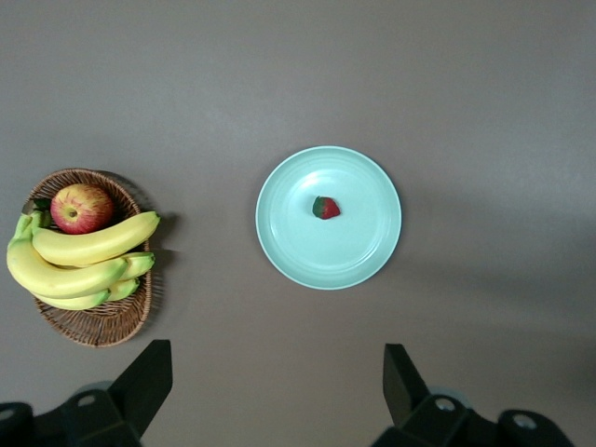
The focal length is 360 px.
The image puts the red-yellow apple at a depth of 48.5 centimeters.
To line the gripper up with the red-yellow apple, it needs to move 28.6 centimeters left.
In the end effector's frame, the red-yellow apple's up/down displacement from the approach line is 6.1 centimeters up.
